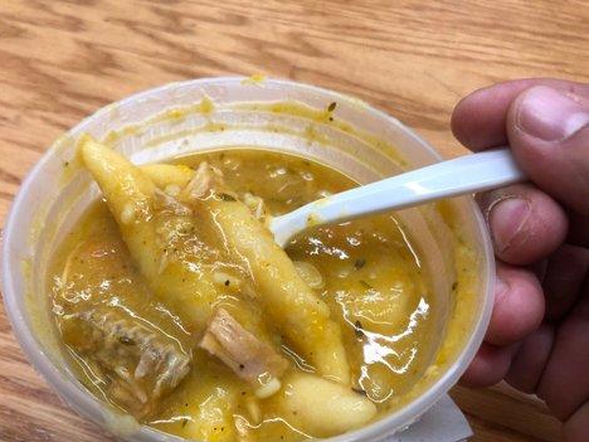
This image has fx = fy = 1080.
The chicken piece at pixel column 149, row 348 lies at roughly 24.1cm from the camera.
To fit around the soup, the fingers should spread 9.1cm.
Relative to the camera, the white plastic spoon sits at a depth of 25.7cm.
